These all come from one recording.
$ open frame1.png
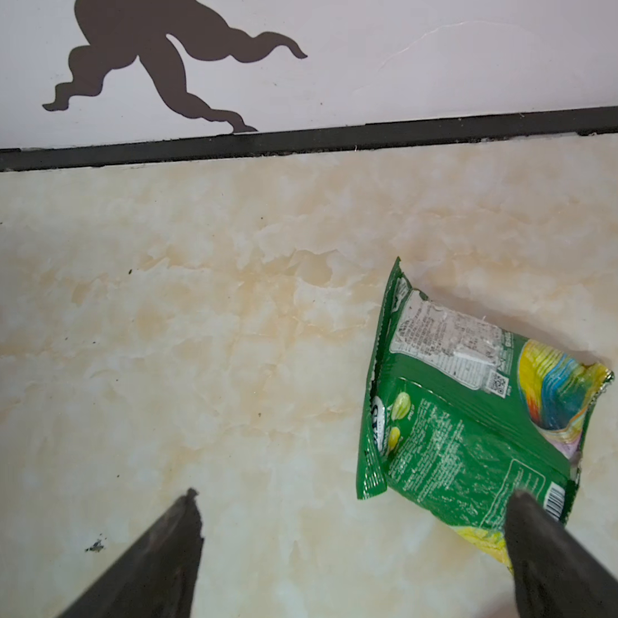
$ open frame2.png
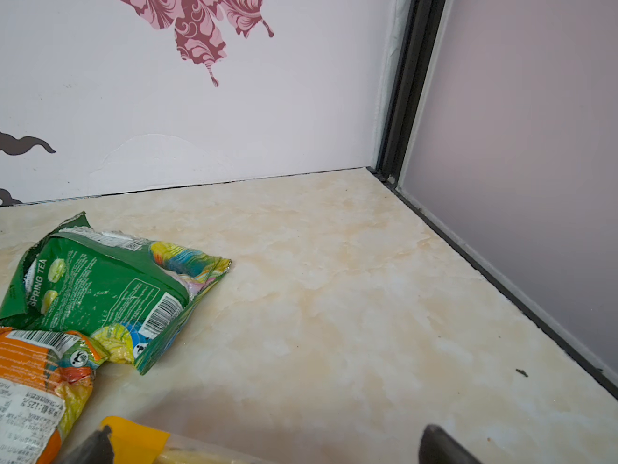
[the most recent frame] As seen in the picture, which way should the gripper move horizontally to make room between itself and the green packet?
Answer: Right
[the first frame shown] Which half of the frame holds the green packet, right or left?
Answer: Right
